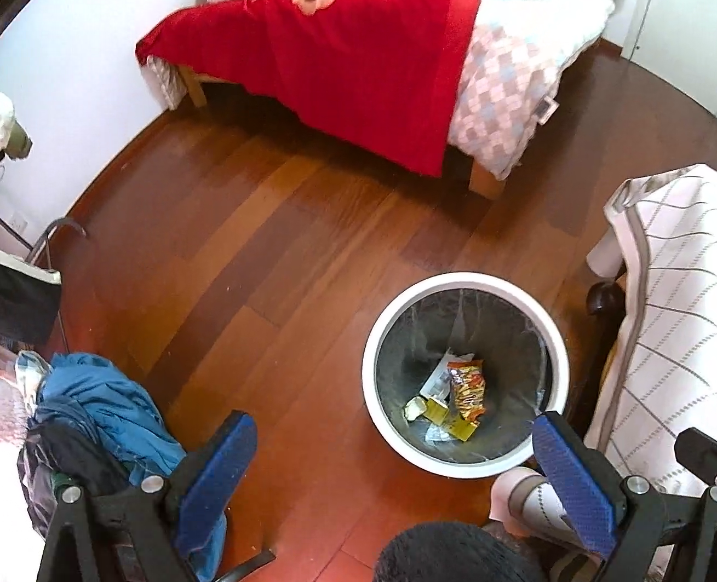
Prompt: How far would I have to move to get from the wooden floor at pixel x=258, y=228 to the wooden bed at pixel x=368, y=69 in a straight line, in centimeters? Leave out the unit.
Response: 48.0

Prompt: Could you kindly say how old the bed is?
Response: The photo can't show that.

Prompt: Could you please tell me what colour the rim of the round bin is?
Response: The rim of the bin is white.

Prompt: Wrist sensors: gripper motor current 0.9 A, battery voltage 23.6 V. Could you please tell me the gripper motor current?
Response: The gripper motor current is 0.9 A.

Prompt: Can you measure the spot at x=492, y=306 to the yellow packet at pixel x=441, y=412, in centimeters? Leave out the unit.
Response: 23.1

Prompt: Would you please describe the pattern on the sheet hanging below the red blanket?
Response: The sheet has a pattern of small pink, grey and white checks.

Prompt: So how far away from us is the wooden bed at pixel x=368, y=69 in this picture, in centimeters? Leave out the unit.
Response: 61.9

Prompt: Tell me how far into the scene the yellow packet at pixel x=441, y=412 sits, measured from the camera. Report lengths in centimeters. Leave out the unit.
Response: 54.8

